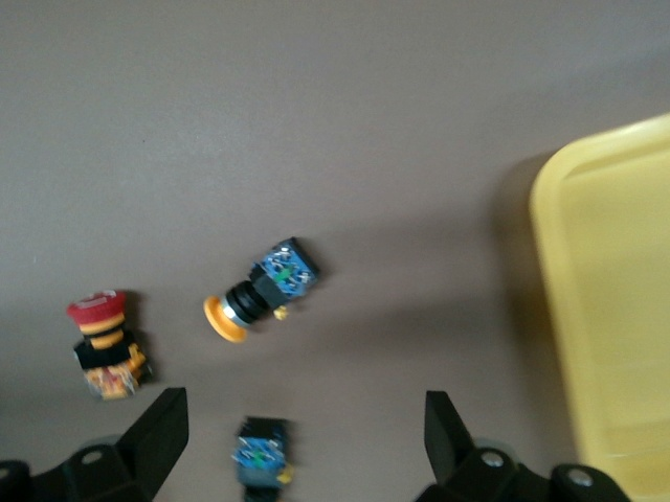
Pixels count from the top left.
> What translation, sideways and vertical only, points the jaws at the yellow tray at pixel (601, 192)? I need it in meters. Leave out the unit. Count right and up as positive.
0.191, 0.087
